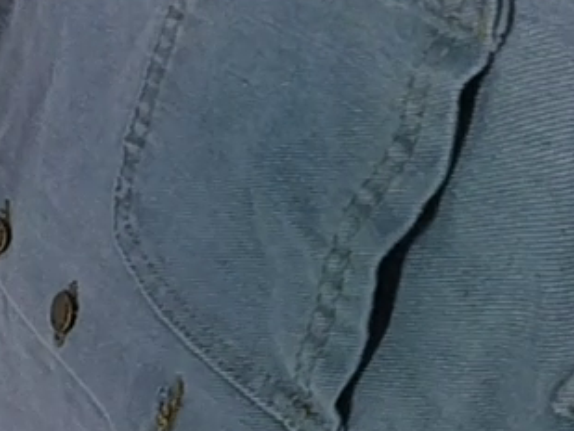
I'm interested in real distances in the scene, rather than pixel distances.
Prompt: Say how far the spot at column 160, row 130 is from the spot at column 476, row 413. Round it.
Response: 14 centimeters.

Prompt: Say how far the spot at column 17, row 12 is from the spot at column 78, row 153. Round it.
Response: 12 centimeters.

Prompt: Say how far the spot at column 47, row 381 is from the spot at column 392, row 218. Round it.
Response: 20 centimeters.

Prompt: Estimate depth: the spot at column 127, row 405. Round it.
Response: 22 centimeters.

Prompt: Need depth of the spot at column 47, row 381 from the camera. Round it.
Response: 28 centimeters.

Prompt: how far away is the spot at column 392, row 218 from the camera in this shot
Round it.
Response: 14 centimeters.

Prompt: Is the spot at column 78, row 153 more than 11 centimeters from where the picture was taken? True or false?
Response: True.

